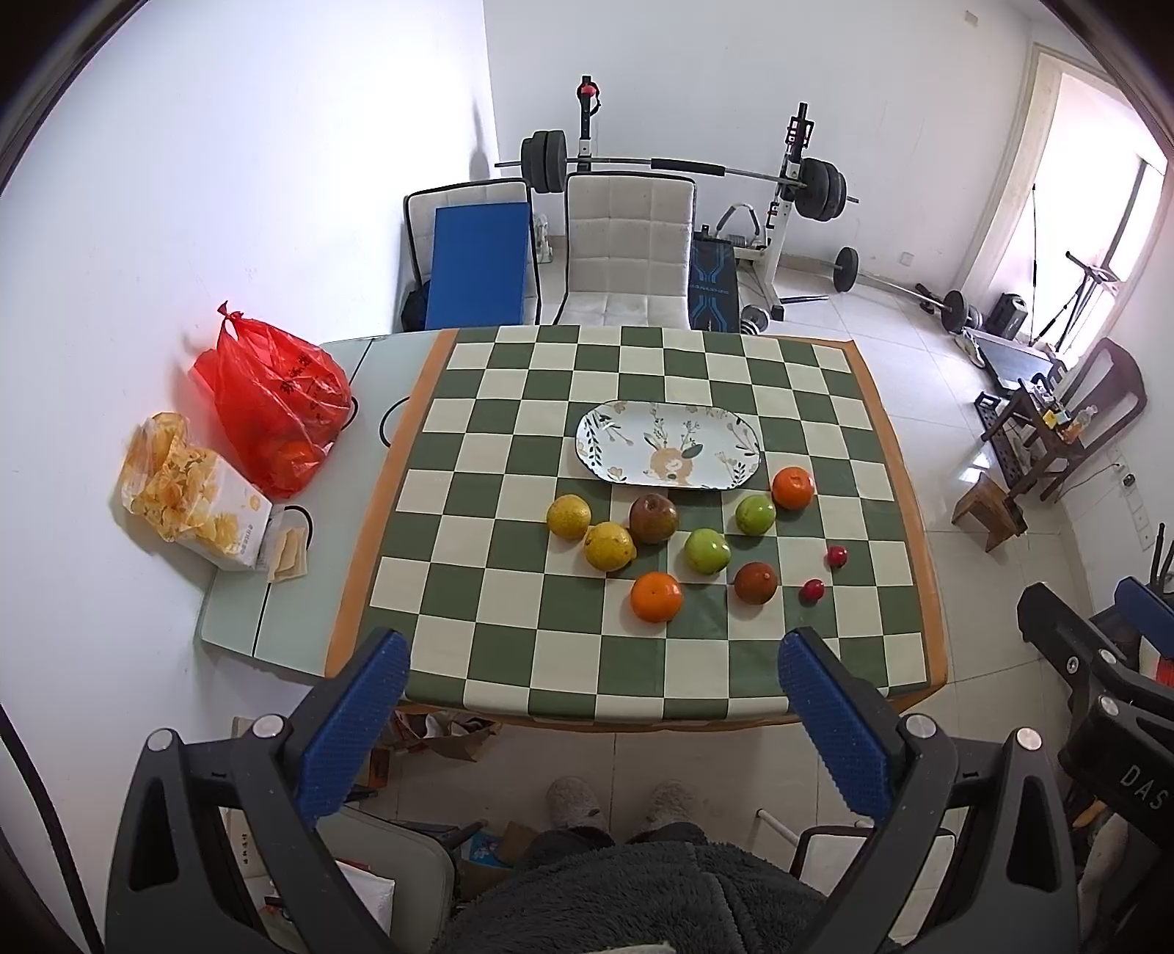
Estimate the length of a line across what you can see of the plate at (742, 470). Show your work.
True span ~ 27.8 cm
Edge pixels: (574, 439), (761, 450)
Span in the image = sqrt((761 - 574)**2 + (450 - 439)**2) = 187 px
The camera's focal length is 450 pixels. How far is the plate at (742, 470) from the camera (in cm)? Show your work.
Depth = focal length * true span / span in the image = 450 * 27.8 / 187 = 66.9 cm
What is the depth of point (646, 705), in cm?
47.9
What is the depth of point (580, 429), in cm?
65.6
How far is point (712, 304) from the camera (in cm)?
176.0
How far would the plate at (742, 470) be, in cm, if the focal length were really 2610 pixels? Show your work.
Depth = focal length * true span / span in the image = 2610 * 27.8 / 187 = 388.0 cm
